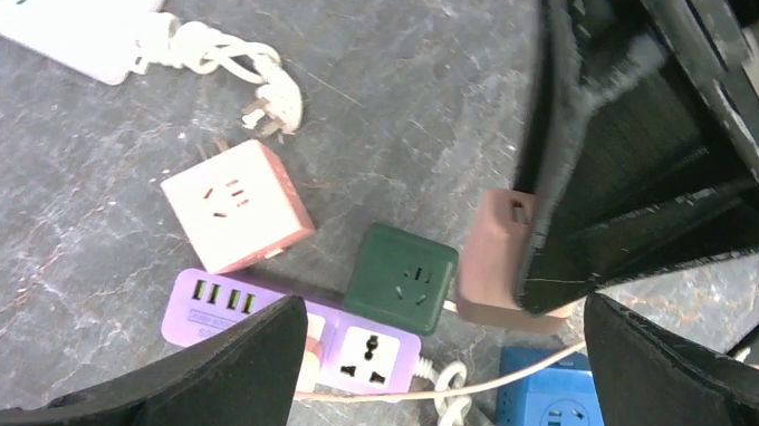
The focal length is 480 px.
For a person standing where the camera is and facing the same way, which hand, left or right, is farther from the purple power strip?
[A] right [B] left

[A]

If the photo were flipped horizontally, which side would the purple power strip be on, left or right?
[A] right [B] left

[A]

